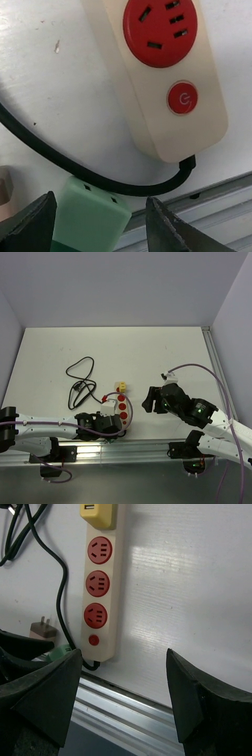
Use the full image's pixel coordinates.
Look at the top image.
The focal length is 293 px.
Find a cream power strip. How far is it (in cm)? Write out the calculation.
Position in the image: (172, 98)
Opposite edges: (113, 79), (209, 44)
Size in the image = sqrt((209 - 113)**2 + (79 - 44)**2) = 102 px
Real size ~ 5.1 cm
Distance from the camera = focal length * real size / size in the image = 293 * 5.1 / 102 = 14.7 cm
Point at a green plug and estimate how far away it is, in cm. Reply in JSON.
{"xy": [90, 224], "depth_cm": 16.3}
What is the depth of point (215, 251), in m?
0.080
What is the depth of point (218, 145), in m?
0.192
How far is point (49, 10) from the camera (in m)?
0.149
